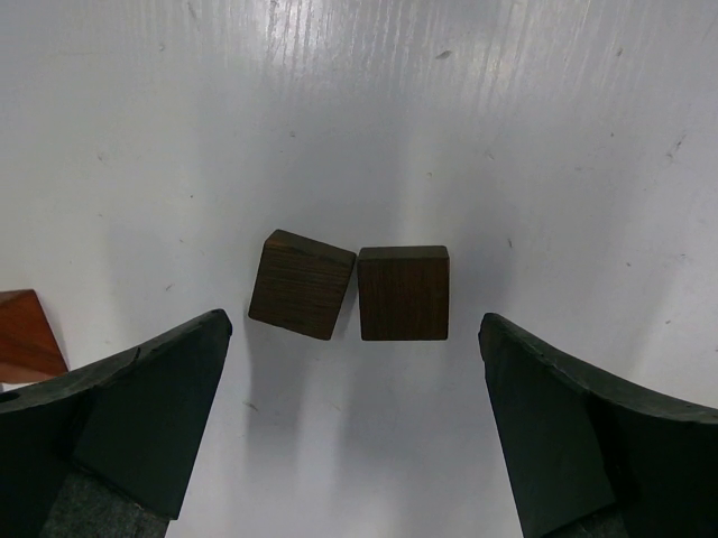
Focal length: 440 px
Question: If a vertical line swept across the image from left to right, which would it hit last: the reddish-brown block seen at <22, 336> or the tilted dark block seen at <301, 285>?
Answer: The tilted dark block.

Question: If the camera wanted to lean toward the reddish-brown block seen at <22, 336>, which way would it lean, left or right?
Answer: Left.

